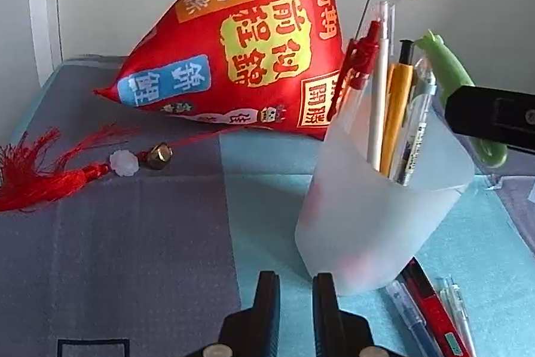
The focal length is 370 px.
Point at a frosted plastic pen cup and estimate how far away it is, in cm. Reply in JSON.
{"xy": [363, 225], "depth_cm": 16.7}
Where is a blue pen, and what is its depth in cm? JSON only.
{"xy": [396, 290], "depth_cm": 21.5}
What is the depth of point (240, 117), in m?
0.26
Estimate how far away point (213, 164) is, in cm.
25.8
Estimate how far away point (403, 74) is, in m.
0.18
